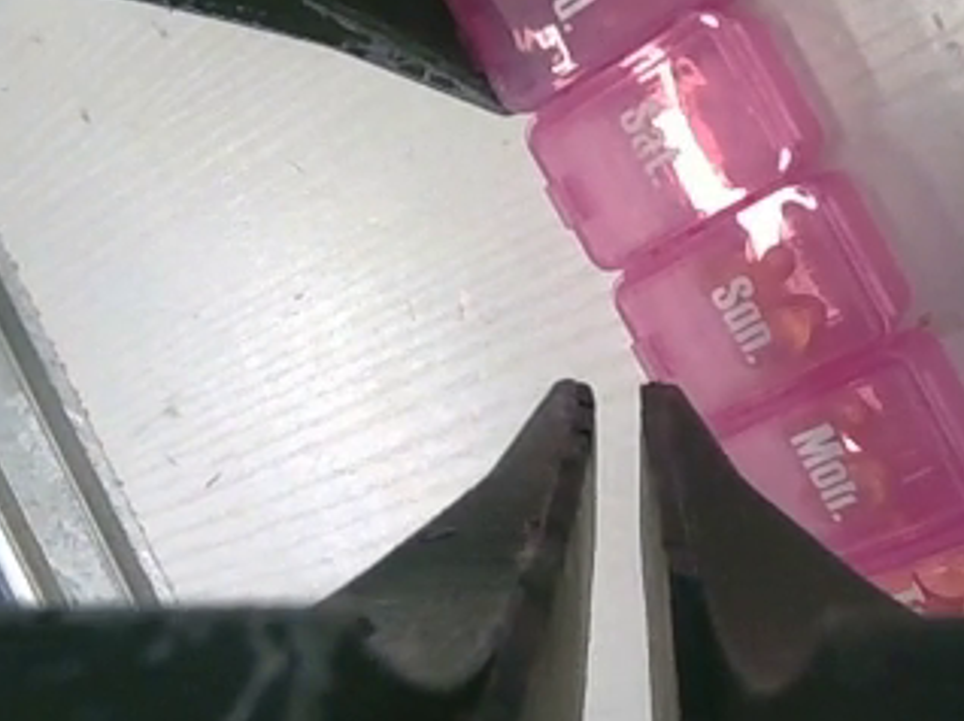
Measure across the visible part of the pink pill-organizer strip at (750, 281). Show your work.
Physical size ~ 4.2 cm
Edge pixels: (633, 345), (873, 214)
Size in pixels = sqrt((873 - 633)**2 + (345 - 214)**2) = 273 px
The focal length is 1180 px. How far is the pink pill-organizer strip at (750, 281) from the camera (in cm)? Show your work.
Depth = focal length * physical size / size in pixels = 1180 * 4.2 / 273 = 18.2 cm
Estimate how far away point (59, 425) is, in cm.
28.0
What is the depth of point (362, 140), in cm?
22.6
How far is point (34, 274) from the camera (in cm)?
26.6
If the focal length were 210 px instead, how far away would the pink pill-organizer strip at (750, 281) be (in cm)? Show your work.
Depth = focal length * physical size / size in pixels = 210 * 4.2 / 273 = 3.2 cm
